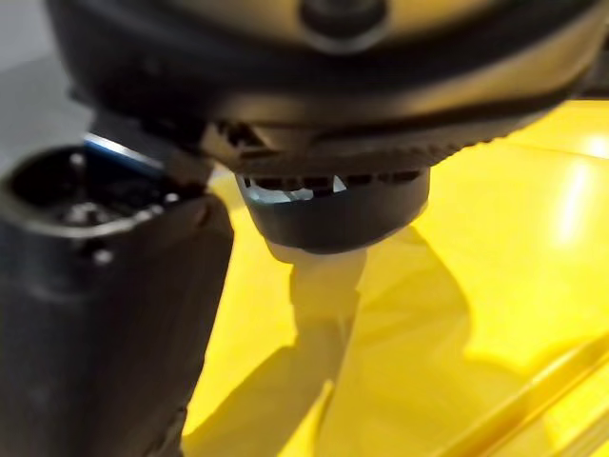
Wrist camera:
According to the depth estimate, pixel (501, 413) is 128 millimeters from the camera.
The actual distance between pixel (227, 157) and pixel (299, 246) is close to 102 millimeters.
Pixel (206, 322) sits 82 millimeters from the camera.
